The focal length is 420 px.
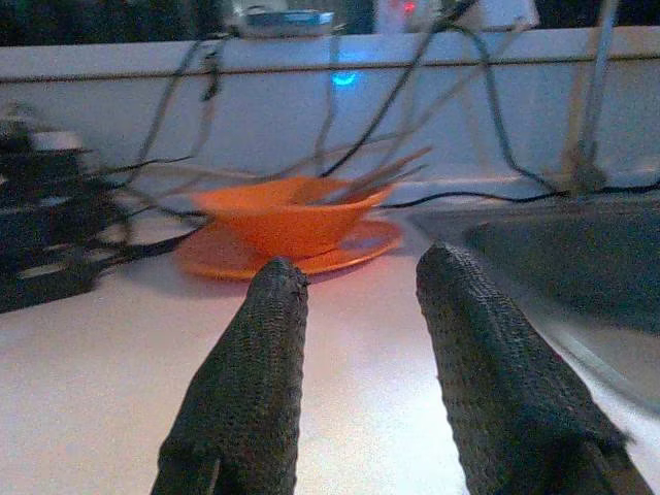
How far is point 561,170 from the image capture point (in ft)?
2.006

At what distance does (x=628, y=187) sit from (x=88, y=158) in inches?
29.96

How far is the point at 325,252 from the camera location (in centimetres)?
40.1

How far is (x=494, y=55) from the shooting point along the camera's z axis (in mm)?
544

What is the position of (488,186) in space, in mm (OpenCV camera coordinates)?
(221, -90, 607)

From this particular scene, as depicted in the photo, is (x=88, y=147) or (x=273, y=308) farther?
(x=88, y=147)

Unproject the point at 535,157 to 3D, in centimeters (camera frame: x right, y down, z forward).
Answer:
(28.9, -13.2, 60.4)

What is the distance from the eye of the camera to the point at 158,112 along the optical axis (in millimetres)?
544

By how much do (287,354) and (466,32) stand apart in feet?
1.882

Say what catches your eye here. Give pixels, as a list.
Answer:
- bowl (279, 219)

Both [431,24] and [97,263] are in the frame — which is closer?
[97,263]

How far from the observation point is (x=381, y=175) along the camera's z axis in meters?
0.452

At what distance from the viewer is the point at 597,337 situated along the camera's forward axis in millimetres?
237

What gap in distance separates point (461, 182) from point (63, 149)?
517 millimetres

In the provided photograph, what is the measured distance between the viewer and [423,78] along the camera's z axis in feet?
1.814

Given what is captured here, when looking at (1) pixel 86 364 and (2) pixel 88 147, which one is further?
(2) pixel 88 147

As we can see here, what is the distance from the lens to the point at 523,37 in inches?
21.24

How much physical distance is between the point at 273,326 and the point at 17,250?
0.337m
